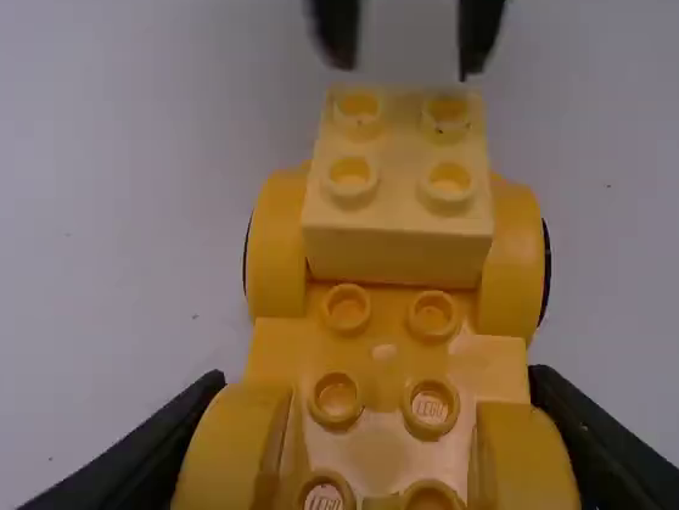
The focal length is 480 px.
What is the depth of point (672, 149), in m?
0.146
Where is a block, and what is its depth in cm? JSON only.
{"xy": [398, 200], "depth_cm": 8.2}
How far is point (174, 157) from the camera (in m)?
0.139
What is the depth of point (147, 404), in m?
0.102
